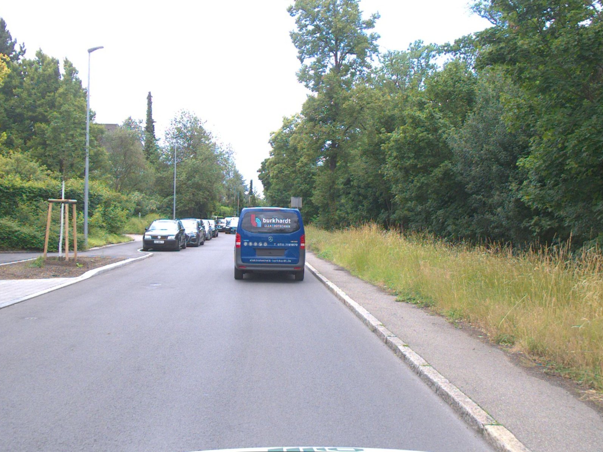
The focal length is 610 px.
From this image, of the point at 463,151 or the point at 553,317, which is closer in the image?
the point at 553,317

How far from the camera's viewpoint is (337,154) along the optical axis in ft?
153

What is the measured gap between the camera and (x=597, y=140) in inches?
580

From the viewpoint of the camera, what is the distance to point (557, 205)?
1866cm

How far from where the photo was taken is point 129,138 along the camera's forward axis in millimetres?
49997

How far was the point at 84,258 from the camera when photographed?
20815 mm

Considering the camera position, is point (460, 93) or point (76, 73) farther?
point (460, 93)

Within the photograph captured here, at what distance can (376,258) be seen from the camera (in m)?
18.8

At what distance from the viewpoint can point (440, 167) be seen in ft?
100

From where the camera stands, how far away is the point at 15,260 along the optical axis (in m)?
17.7

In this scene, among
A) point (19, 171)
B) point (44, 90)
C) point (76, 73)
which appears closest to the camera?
point (76, 73)

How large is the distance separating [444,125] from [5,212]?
19.9 meters

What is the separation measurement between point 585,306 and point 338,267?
41.9 ft

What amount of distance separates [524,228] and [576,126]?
9.20m

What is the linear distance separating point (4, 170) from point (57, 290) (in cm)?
1653

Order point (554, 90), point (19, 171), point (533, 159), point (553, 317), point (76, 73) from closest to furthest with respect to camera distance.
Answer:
1. point (553, 317)
2. point (554, 90)
3. point (76, 73)
4. point (533, 159)
5. point (19, 171)

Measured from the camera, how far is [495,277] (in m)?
9.77

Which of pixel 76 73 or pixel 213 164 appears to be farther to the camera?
pixel 213 164

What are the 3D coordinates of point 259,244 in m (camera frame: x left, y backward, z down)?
(1.05, -14.99, 0.43)

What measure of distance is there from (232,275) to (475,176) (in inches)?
529

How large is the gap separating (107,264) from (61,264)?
2352 mm

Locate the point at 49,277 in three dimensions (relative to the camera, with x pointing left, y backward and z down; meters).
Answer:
(6.26, -14.92, 1.22)

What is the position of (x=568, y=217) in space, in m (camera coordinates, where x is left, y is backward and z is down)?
(-8.66, -19.97, -0.26)
